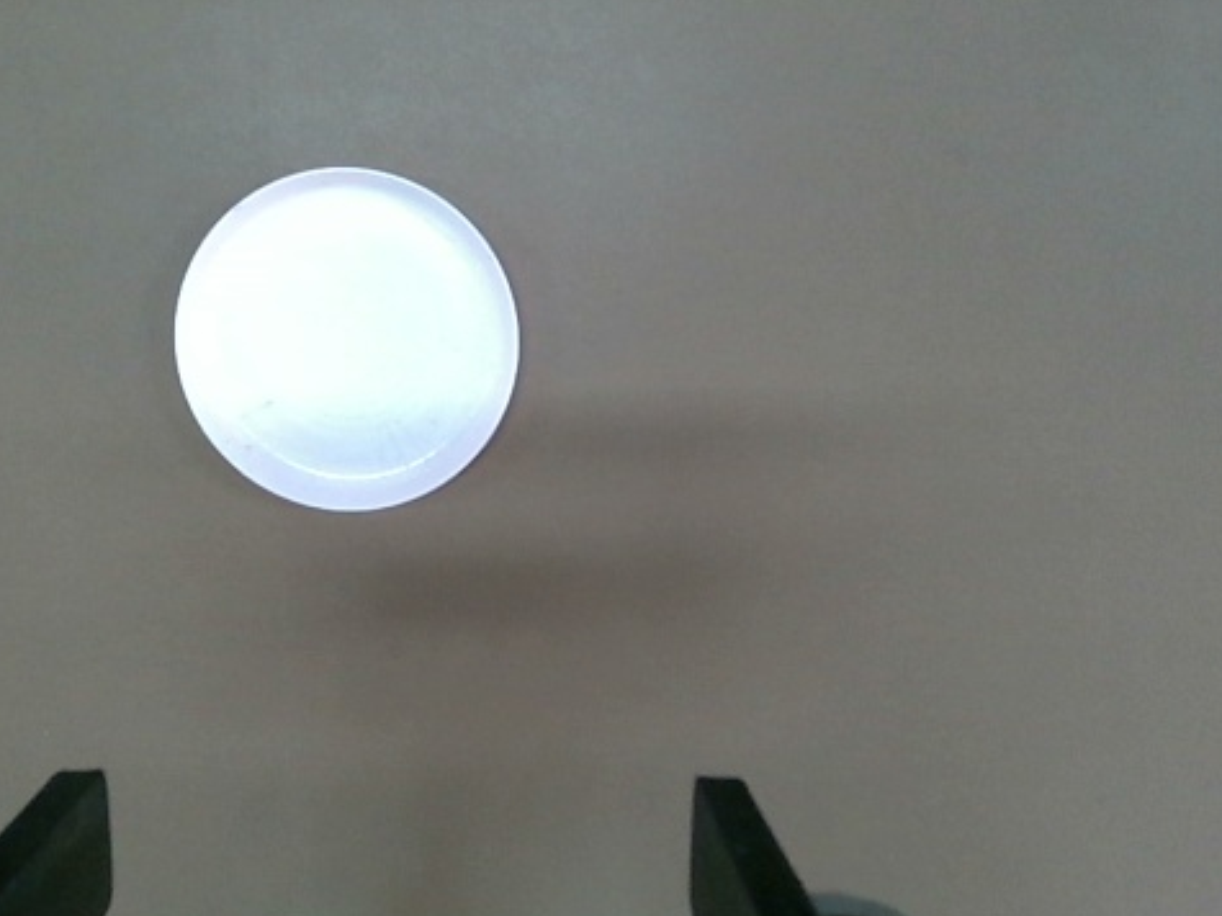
Measured across, the white plate comes to 186 mm.
